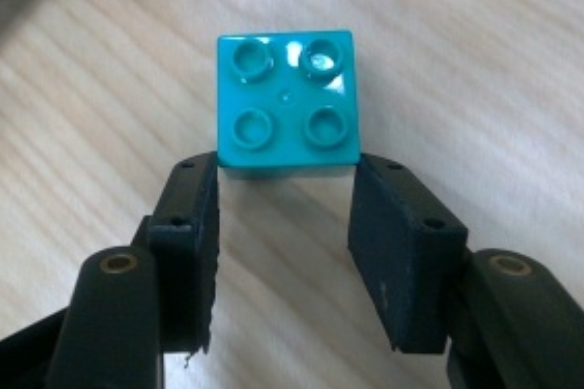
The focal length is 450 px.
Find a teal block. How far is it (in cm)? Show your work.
Position in the image: (286, 73)
Opposite edges: (218, 106), (355, 100)
Size in the image = √((355 − 218)² + (106 − 100)²) = 137 px
True size ≈ 2.8 cm
Distance from the camera = focal length × true size ÷ size in the image = 450 × 2.8 ÷ 137 = 9.2 cm
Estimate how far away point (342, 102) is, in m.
0.09
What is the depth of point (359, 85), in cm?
12.1
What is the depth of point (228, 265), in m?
0.12
